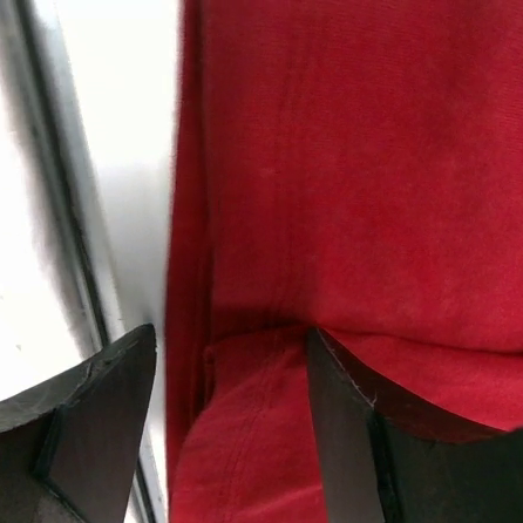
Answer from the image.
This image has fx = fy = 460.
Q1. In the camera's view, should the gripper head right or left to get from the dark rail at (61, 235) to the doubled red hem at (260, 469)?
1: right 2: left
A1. 1

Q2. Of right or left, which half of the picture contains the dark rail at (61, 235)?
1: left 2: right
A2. 1

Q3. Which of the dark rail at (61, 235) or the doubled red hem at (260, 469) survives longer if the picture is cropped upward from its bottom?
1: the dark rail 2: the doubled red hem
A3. 1

